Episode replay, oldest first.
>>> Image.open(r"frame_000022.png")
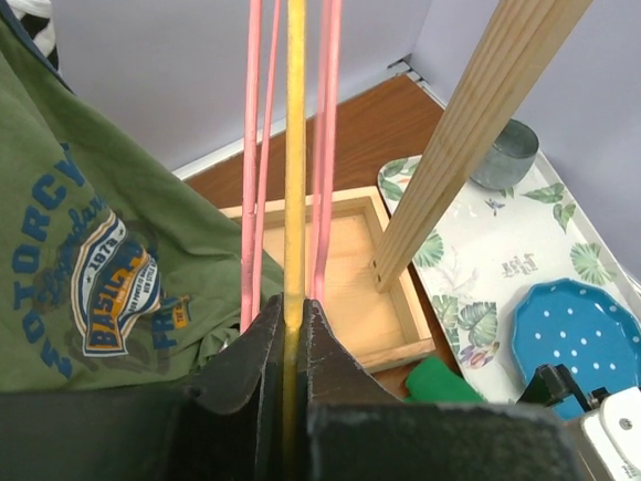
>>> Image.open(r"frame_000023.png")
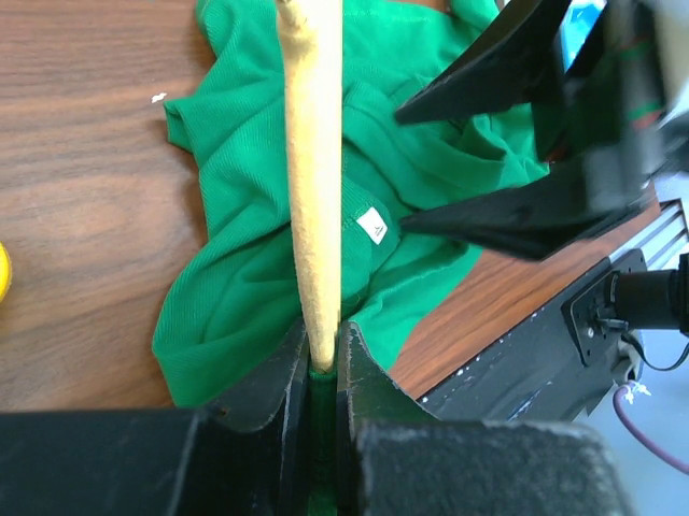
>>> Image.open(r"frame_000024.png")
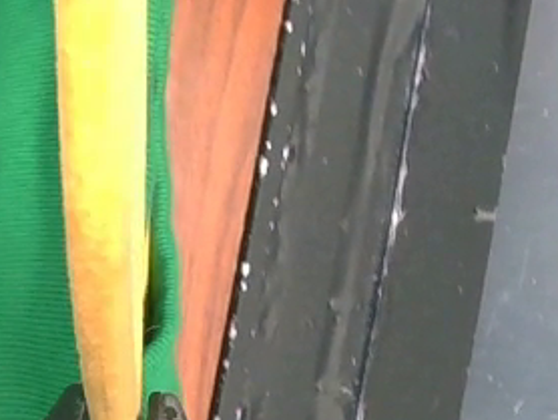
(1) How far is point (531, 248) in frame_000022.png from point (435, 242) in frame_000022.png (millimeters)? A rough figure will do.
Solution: 149 millimetres
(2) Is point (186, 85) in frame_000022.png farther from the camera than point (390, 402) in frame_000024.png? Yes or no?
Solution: Yes
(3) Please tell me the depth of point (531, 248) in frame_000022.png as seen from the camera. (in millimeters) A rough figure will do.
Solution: 645 millimetres
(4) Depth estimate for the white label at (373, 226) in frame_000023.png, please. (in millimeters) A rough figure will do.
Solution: 215 millimetres
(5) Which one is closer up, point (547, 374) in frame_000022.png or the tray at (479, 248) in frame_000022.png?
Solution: Point (547, 374) in frame_000022.png
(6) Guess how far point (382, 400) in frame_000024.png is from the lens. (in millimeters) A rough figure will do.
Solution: 330 millimetres
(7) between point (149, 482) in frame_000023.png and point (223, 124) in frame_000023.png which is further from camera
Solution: Point (223, 124) in frame_000023.png
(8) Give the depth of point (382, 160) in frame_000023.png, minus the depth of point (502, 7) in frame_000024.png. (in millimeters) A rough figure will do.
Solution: -109 millimetres
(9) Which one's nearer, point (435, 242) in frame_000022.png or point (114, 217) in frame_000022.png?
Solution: Point (114, 217) in frame_000022.png
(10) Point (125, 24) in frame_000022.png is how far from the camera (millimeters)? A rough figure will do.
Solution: 445 millimetres
